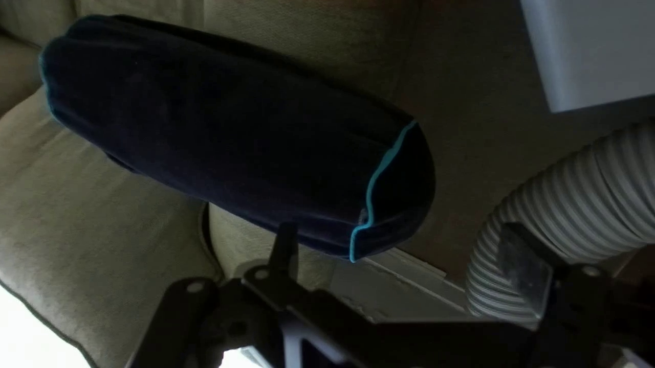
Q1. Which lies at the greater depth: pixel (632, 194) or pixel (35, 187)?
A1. Pixel (35, 187).

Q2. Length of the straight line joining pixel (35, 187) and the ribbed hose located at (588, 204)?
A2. 0.861 meters.

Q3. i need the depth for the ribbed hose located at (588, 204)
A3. 0.402 meters.

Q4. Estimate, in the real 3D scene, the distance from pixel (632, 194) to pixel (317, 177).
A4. 0.321 meters.

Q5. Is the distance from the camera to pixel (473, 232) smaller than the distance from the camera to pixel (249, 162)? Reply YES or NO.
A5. NO.

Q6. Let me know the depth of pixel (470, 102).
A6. 1.011 meters.

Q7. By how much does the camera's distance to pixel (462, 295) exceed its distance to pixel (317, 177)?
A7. 1.004 meters.

